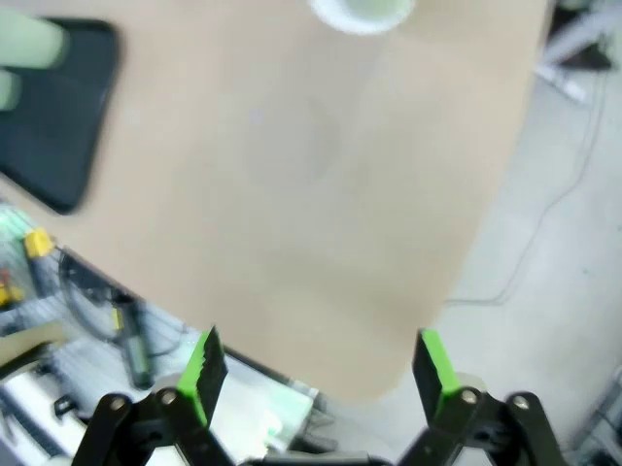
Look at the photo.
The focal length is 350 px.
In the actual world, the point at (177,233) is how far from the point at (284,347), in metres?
roughly 0.170 metres
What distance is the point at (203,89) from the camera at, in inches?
roughly 13.0 inches
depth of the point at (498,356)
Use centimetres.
roughly 119.3 centimetres
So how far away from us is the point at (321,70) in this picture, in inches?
roughly 12.0 inches
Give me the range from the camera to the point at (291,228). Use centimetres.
roughly 34.2 centimetres
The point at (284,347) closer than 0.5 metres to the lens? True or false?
true
